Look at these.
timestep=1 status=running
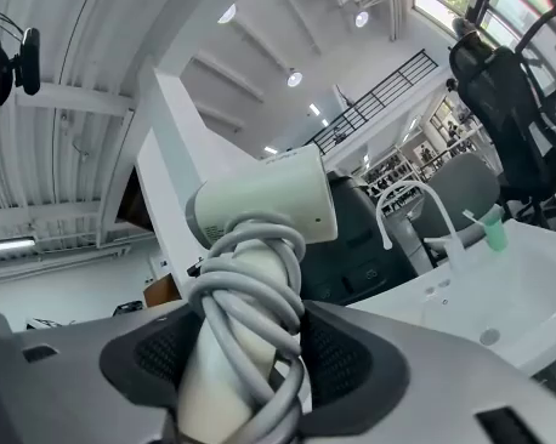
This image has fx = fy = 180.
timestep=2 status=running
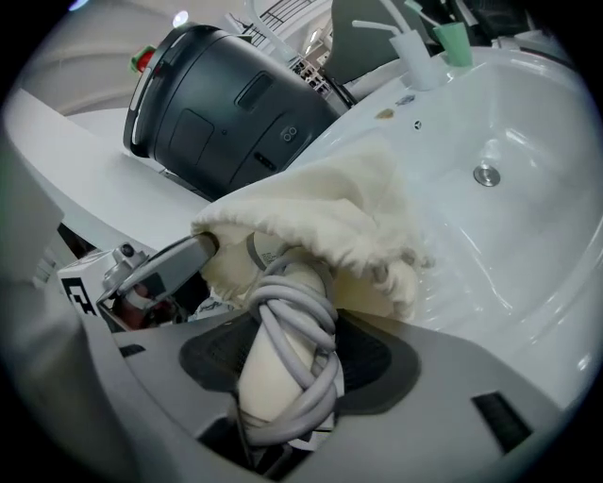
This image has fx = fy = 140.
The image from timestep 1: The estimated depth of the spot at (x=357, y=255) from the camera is 0.80 m.
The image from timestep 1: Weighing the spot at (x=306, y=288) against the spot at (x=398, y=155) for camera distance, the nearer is the spot at (x=306, y=288).
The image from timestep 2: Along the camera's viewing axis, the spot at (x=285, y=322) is 0.08 m out.
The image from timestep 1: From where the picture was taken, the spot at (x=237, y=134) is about 6.05 m away.
